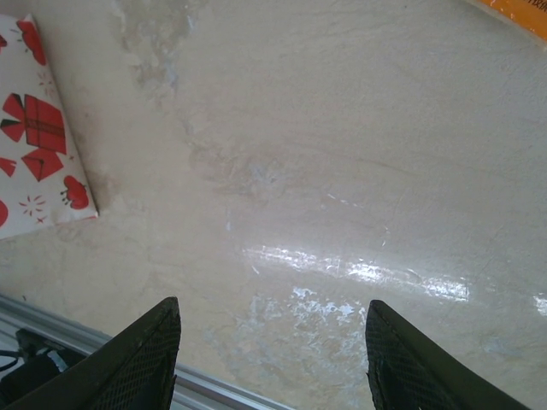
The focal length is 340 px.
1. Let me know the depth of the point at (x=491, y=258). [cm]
Depth: 20.3cm.
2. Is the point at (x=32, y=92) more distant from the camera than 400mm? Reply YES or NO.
NO
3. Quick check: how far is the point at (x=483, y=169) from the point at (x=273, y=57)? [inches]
About 5.9in apart.
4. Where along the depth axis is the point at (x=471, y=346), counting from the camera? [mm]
Approximately 224mm.
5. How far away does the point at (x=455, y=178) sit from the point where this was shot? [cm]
Close to 20.0cm.
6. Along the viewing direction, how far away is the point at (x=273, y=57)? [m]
Approximately 0.229m.
